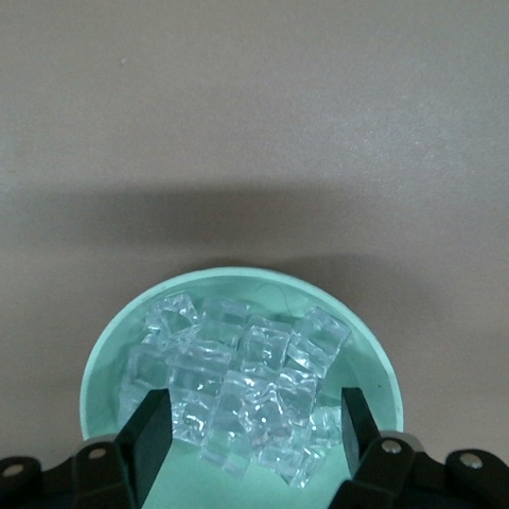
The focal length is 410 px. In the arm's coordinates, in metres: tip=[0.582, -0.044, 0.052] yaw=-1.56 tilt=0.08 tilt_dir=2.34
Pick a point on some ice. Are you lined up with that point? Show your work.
Ice: at (314, 349)
Going straight down, the gripper lands at: (263, 369)
Error right in the image ~ 0.024 m
Error up in the image ~ 0.009 m
Image right, in the arm's axes = (cos(yaw), sin(yaw)) = (cos(-1.56), sin(-1.56)) = (0.011, -1.000)
Image up, in the arm's axes = (-sin(yaw), cos(yaw)) = (1.000, 0.011)
Move = error right * image right + error up * image up = 0.024 * (0.011, -1.000) + 0.009 * (1.000, 0.011) = (0.009, -0.024) m
Target = tip + move = (0.582, -0.044) + (0.009, -0.024) = (0.591, -0.068) m
Distance to move = sqrt(0.009**2 + (-0.024)**2) = 0.026 m
Lined up (within 0.02 m)? 0.026 >= 0.02, so no
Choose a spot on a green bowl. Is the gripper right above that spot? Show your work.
Green bowl: at (189, 483)
Going straight down, the gripper lands at: (263, 369)
Error right in the image ~ -0.037 m
Error up in the image ~ -0.057 m
Image right, in the arm's axes = (cos(yaw), sin(yaw)) = (cos(-1.56), sin(-1.56)) = (0.011, -1.000)
Image up, in the arm's axes = (-sin(yaw), cos(yaw)) = (1.000, 0.011)
Move = error right * image right + error up * image up = -0.037 * (0.011, -1.000) + (-0.057) * (1.000, 0.011) = (-0.057, 0.036) m
Target = tip + move = (0.582, -0.044) + (-0.057, 0.036) = (0.525, -0.008) m
Distance to move = sqrt((-0.057)**2 + 0.036**2) = 0.067 m
Lined up (within 0.02 m)? 0.067 >= 0.02, so no
